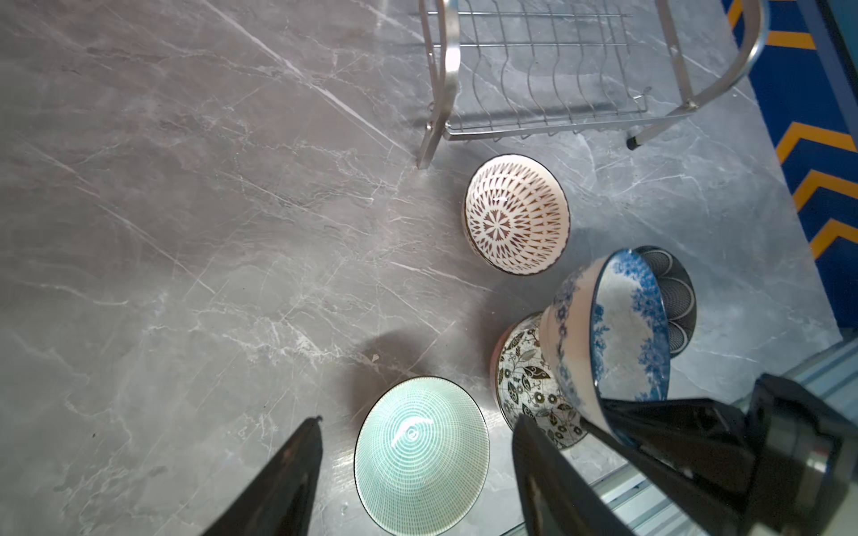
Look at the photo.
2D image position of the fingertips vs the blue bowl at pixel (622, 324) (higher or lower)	Lower.
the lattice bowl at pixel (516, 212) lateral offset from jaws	Right: 10.9 centimetres.
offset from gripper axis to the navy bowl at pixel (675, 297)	Right: 28.8 centimetres / down: 9.7 centimetres.
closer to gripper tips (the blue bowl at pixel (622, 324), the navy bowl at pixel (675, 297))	The blue bowl.
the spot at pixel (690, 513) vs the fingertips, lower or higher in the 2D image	Lower.
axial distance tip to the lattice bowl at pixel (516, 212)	26.5 centimetres.
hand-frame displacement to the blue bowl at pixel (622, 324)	Right: 16.2 centimetres / down: 6.1 centimetres / forward: 13.0 centimetres.
